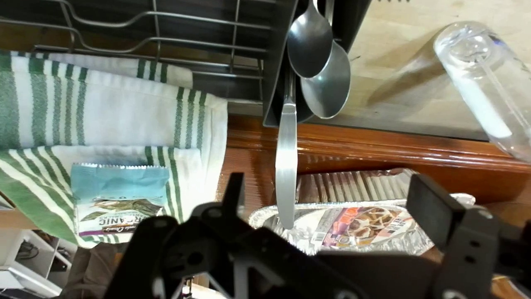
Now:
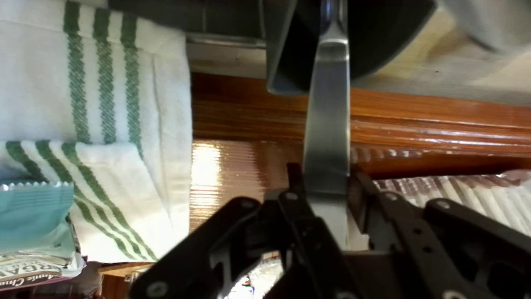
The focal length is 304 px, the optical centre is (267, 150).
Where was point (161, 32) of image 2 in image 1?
[216, 99]
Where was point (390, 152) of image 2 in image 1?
[329, 157]
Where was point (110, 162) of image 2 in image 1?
[187, 158]
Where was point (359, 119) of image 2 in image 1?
[310, 140]
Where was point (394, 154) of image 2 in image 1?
[331, 159]
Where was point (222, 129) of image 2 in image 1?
[240, 143]
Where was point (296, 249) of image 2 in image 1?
on the gripper
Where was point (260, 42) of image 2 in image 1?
[260, 102]
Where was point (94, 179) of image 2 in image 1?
[175, 167]
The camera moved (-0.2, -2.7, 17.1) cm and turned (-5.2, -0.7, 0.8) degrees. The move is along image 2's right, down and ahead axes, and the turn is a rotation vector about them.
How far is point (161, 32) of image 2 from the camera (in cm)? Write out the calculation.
Same point in image 1: (216, 99)
Lens distortion: small
With the camera's turn undone = (216, 99) rotated by (5.2, 0.7, -0.8) degrees = (218, 71)
Parallax in x = 218 - 161 = 57 px
Pixels from centre = 218 - 267 = -49 px
Depth = (focal length * move right - pixels from centre * move ahead) / parallax = (304 * (-0.2) - (-49) * 17.1) / 57 = (-60.8 - (-837.9)) / 57 = 777.1 / 57 = 13.6 cm
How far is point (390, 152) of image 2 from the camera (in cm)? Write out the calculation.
Same point in image 1: (329, 157)
Lens distortion: small
With the camera's turn undone = (329, 157) rotated by (5.2, 0.7, -0.8) degrees = (333, 128)
Parallax in x = 333 - 390 = -57 px
Pixels from centre = 333 - 267 = 66 px
Depth = (focal length * move right - pixels from centre * move ahead) / parallax = (304 * (-0.2) - 66 * 17.1) / (-57) = (-60.8 - 1128.6) / (-57) = -1189.4 / (-57) = 20.9 cm
